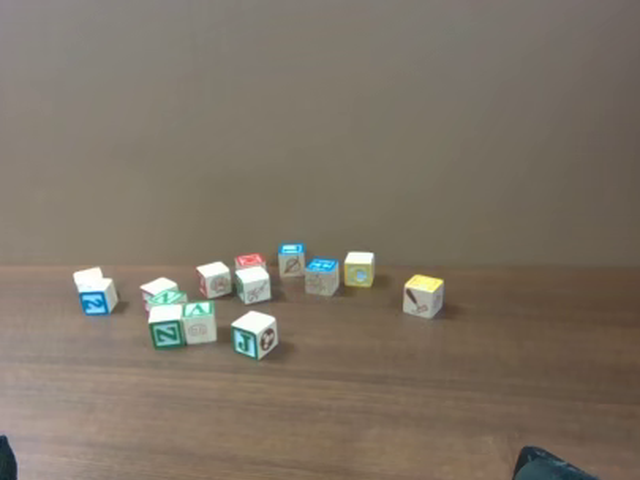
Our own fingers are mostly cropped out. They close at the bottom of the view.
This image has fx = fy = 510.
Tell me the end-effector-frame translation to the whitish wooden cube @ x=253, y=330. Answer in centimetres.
1.1 cm to the left, 15.7 cm down, 32.5 cm forward.
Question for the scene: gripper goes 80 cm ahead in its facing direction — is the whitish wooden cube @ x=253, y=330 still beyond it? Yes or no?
No.
